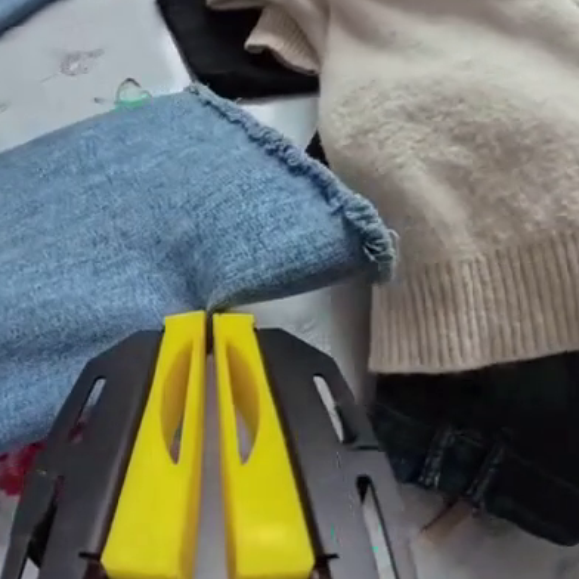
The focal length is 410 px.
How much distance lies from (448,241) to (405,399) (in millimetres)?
102

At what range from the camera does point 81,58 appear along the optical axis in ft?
1.103

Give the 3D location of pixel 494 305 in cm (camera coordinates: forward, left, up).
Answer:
(22.2, -11.5, -0.7)

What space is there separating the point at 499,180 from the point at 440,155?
0.120 feet

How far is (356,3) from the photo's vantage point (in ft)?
1.037

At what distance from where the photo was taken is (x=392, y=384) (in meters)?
0.268

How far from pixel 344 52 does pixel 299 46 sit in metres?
0.080

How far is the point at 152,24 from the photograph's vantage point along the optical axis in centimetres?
36.8

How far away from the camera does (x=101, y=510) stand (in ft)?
0.192

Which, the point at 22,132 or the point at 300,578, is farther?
the point at 22,132

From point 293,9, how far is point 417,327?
0.322m

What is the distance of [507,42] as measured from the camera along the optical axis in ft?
0.784

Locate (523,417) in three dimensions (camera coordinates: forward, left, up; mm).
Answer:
(236, -150, -74)

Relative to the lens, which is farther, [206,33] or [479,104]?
[206,33]

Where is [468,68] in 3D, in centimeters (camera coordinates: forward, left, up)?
(23.8, -11.9, 13.8)

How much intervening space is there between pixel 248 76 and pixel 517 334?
294mm

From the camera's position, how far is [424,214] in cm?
23.4

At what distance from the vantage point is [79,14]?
1.175 ft

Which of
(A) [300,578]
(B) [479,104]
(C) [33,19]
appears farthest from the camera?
(C) [33,19]

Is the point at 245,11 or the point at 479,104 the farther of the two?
the point at 245,11

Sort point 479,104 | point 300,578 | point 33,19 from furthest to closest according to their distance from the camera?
point 33,19, point 479,104, point 300,578

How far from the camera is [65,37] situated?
34.3cm

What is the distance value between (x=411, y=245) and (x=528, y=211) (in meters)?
0.069
